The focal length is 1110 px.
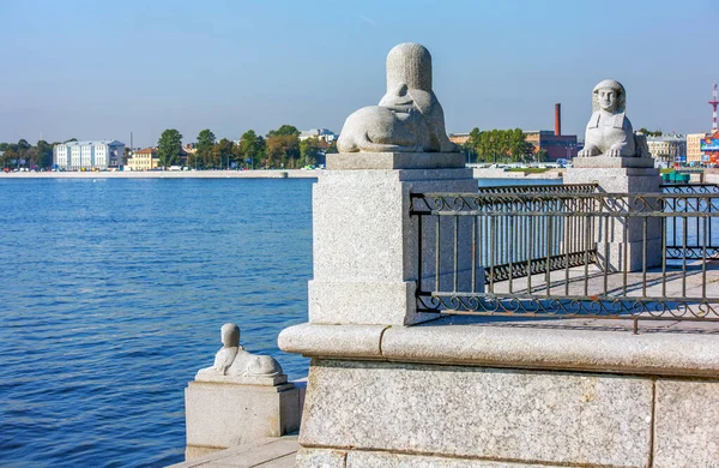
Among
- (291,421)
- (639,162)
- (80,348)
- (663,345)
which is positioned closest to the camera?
(663,345)

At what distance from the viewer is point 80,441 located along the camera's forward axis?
14055mm

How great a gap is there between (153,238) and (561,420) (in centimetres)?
4990

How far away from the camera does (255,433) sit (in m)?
9.56

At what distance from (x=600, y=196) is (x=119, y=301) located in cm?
2340

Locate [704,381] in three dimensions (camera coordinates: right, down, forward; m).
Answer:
(1.96, 0.83, 6.30)

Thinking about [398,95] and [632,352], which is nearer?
[632,352]

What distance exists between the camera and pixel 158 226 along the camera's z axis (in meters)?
66.0

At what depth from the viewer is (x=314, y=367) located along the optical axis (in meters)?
7.09

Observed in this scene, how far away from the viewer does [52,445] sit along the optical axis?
1389cm

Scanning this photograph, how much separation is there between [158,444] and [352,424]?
7.13 m

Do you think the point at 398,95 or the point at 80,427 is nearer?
the point at 398,95

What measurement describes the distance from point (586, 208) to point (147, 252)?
1396 inches

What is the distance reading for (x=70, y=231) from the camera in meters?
63.6

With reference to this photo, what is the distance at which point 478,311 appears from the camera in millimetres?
7367

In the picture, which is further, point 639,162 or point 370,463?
point 639,162

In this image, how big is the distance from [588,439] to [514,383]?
1.78ft

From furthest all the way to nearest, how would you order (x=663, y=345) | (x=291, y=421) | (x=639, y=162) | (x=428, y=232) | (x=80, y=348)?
(x=80, y=348) > (x=639, y=162) > (x=291, y=421) > (x=428, y=232) > (x=663, y=345)

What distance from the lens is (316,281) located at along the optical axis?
285 inches

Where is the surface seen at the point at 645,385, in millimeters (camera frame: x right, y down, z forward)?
(1654, 877, 6414)

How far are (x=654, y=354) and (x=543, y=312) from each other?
1.44m

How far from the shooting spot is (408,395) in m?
6.92

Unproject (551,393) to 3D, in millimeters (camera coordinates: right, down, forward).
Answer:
(1150, 949, 6625)
